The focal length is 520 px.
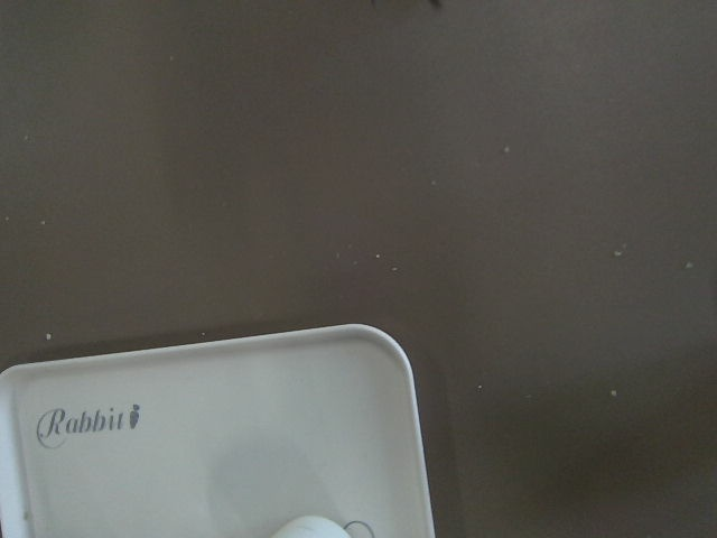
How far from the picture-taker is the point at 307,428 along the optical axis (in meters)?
0.327

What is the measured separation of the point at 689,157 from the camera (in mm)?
278

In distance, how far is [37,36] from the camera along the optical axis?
0.369 metres

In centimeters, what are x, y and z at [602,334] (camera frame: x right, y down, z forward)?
(13.5, 3.8, 29.0)

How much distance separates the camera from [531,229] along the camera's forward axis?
297mm

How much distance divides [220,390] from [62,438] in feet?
0.427

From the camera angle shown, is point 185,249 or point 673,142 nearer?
point 673,142

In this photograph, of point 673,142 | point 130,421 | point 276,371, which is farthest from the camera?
point 130,421

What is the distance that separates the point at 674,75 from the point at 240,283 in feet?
0.916

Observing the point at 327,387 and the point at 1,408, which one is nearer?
the point at 327,387

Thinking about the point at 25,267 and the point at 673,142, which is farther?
the point at 25,267

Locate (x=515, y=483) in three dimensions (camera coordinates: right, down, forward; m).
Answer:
(0.091, 0.126, 0.301)

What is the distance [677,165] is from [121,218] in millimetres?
345

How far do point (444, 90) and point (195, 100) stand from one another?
0.163 meters

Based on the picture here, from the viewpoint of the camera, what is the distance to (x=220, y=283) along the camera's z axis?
1.118ft

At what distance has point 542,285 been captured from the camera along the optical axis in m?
0.296

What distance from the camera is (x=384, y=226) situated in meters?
0.316

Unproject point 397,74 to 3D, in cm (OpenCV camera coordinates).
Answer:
(2.2, -11.6, 31.3)

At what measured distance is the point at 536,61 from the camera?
11.61 inches

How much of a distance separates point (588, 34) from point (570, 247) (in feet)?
0.390

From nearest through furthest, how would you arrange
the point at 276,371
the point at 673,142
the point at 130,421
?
the point at 673,142, the point at 276,371, the point at 130,421

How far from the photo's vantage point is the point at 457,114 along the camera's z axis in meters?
0.305

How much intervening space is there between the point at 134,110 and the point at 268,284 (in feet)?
0.499
